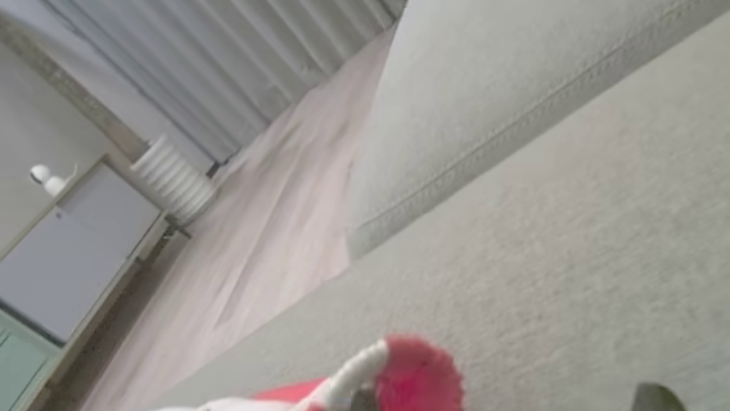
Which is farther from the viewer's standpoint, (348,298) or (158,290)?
(158,290)

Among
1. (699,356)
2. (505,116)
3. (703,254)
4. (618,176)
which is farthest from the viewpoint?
(505,116)

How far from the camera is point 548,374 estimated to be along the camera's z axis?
0.158 metres

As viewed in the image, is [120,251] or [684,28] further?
[120,251]

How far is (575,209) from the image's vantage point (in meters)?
0.216

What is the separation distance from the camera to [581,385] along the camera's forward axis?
0.480 feet

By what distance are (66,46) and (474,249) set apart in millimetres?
4132

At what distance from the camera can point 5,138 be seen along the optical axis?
3.247 m

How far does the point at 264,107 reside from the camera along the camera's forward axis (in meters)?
4.090

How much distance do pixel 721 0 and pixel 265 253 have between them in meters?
1.784

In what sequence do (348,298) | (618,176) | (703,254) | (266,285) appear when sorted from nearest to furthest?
(703,254) → (618,176) → (348,298) → (266,285)

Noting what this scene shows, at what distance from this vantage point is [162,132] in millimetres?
4114

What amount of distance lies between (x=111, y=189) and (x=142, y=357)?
99.7cm

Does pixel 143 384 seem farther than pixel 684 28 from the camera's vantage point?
Yes

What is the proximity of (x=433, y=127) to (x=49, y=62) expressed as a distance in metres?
3.262

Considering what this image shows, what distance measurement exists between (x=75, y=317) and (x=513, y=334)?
8.414 feet

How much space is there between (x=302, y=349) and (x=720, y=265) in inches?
7.86

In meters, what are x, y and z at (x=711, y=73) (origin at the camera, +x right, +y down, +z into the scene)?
(0.127, -0.050, 0.230)

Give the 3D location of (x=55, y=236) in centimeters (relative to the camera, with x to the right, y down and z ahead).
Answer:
(-112.6, 13.8, 263.2)

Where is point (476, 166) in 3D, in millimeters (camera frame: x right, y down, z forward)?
(83, -30, 487)

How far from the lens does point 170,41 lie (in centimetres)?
400.7

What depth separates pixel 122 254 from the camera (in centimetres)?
282.5

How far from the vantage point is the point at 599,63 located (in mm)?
443
